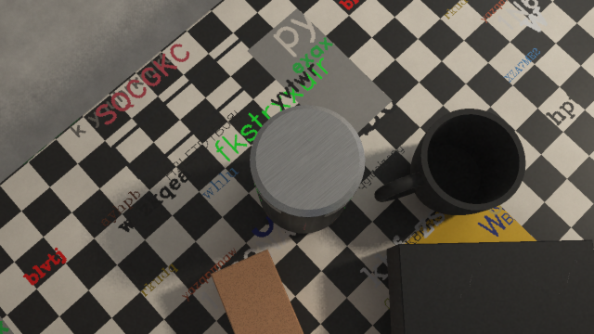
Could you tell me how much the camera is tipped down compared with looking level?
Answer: 77 deg
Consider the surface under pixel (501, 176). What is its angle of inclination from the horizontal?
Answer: 86 deg
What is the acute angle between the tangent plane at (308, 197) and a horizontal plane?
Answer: 0 deg
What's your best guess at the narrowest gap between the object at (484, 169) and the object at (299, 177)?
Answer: 1.7 centimetres
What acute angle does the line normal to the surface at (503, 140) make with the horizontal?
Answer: 1 deg
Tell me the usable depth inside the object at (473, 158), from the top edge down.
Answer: 6.4 centimetres
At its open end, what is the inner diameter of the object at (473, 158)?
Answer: 6.6 centimetres
